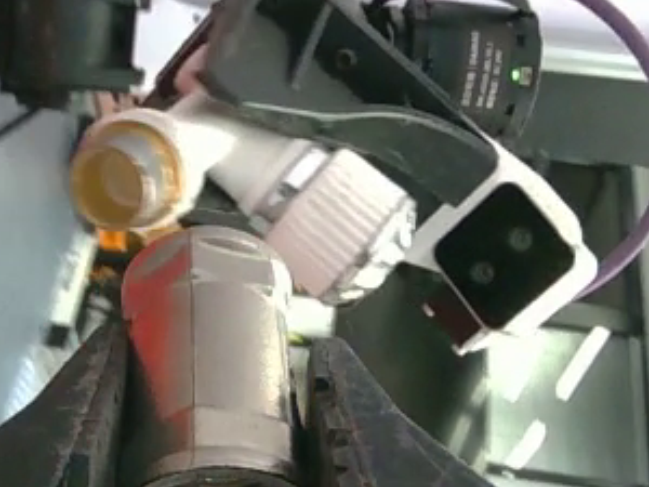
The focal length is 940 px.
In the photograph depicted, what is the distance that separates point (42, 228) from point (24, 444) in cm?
86.9

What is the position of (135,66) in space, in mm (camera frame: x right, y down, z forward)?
(-118, -110, 568)

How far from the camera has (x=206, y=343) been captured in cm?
12.3

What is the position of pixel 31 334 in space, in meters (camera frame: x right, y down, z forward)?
(-0.298, 0.092, 0.920)

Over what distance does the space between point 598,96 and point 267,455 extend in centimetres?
110.6

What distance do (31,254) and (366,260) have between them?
2.339ft

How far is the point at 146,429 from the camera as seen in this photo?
0.12 metres

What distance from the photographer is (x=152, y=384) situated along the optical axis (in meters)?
0.12

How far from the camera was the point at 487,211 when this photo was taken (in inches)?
13.13

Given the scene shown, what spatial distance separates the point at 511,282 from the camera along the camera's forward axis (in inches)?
13.09

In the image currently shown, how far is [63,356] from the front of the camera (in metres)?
1.00

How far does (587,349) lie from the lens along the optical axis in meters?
4.52

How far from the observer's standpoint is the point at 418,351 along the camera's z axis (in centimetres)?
446.6

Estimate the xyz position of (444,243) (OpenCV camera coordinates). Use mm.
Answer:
(42, 0, 343)

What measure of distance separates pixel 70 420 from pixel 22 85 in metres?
0.49

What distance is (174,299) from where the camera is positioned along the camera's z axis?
130 millimetres

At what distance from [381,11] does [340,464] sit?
325mm

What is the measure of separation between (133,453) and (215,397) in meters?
0.01
